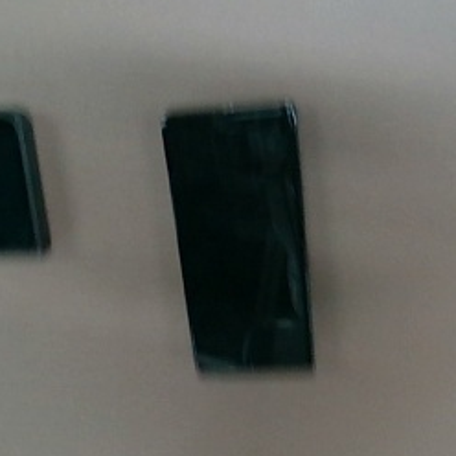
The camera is 37.5 cm above the table.
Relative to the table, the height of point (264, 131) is 1.6 cm.
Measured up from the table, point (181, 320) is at 0.0 cm.
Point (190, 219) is 1.5 cm above the table.
